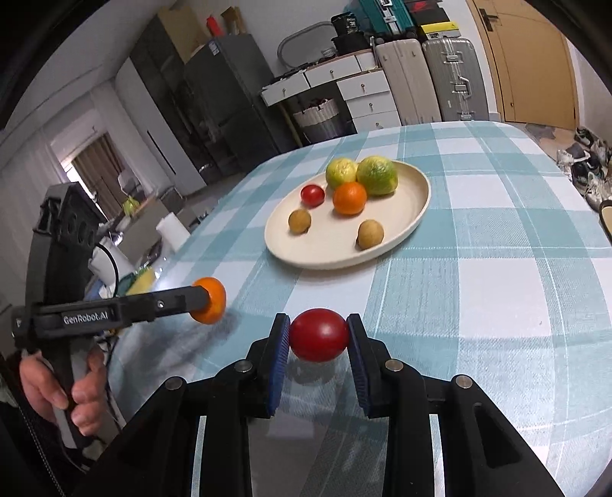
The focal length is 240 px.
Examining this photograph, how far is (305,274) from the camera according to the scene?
261 mm

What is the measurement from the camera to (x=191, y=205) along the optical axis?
2.913m

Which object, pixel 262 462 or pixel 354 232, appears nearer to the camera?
pixel 262 462

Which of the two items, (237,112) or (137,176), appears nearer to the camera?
(237,112)

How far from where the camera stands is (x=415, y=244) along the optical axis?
8.78 inches

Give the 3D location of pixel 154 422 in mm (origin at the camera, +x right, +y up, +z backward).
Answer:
(-48, -46, -45)

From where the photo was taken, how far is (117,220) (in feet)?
4.224

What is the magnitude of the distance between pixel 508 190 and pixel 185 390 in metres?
0.355

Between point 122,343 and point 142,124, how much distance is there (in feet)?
12.628

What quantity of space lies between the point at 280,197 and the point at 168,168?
12.108ft

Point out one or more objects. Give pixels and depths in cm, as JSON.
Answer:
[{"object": "table", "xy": [497, 306], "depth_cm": 14.5}]

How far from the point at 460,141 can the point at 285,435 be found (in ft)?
1.660

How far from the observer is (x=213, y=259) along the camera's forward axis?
0.378 meters

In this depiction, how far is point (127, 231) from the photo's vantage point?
38.75 inches

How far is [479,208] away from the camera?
21.7 centimetres

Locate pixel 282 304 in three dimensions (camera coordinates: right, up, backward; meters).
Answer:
(-0.037, -0.041, -0.245)

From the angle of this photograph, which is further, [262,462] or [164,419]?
[262,462]

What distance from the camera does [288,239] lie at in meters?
0.296
